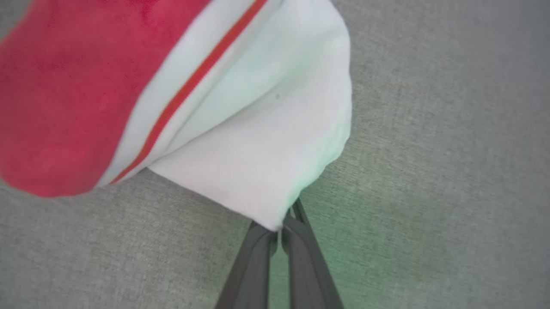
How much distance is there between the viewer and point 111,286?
4.03 inches

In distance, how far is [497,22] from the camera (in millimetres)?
146

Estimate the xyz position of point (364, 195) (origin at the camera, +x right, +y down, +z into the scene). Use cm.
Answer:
(4.9, 2.3, 11.6)

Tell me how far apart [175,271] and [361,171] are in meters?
0.110

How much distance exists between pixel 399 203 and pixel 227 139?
10.0 cm

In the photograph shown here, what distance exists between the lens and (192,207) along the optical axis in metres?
0.105

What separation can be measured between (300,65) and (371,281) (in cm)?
11.9

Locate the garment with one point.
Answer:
(258, 141)

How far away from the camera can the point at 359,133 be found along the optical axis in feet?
0.383

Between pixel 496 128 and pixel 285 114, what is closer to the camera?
pixel 285 114

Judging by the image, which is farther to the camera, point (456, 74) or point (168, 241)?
point (456, 74)

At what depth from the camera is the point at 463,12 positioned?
140mm

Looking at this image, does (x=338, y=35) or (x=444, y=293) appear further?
(x=444, y=293)

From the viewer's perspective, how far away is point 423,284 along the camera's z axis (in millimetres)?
119

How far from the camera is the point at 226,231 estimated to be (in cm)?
10.6

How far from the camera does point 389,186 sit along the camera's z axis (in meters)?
0.118

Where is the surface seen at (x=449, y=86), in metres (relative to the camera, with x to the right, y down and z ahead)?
(0.111, -0.042, 0.130)

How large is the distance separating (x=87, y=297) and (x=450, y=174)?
0.211m
